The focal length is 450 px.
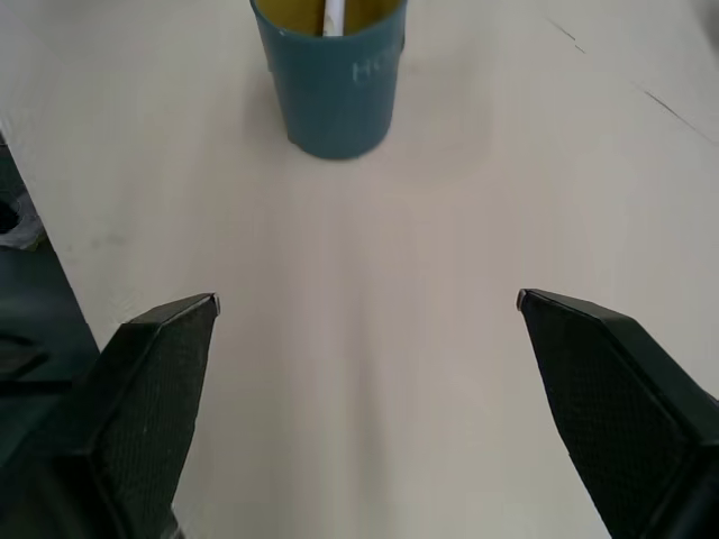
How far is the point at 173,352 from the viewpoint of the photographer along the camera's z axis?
7.7cm

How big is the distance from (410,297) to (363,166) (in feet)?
0.288

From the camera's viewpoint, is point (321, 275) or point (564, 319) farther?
point (321, 275)

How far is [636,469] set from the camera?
64 millimetres

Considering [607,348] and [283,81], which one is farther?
[283,81]

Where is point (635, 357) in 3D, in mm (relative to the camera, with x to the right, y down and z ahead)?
(43, 13, 67)

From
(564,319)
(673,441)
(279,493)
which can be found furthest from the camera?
(279,493)

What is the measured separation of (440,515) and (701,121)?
29.0 cm

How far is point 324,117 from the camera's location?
240 mm

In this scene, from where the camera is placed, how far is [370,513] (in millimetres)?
206

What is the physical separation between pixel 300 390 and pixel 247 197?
119 mm

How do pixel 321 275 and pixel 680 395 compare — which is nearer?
pixel 680 395

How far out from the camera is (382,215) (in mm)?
259

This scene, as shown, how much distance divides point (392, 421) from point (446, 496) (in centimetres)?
4.2

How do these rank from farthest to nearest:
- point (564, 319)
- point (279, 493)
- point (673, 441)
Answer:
point (279, 493)
point (564, 319)
point (673, 441)

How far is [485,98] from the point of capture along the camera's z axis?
289 millimetres

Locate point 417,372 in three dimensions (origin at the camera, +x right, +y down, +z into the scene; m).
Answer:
(0.032, 0.052, 0.225)

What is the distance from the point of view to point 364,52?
0.658ft

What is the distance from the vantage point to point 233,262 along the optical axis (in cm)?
25.1

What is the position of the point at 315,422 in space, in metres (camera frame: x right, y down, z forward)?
(-0.019, 0.077, 0.221)

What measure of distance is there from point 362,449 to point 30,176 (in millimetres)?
268

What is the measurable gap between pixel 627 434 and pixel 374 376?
16.6 cm

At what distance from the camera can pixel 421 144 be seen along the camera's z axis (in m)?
0.276
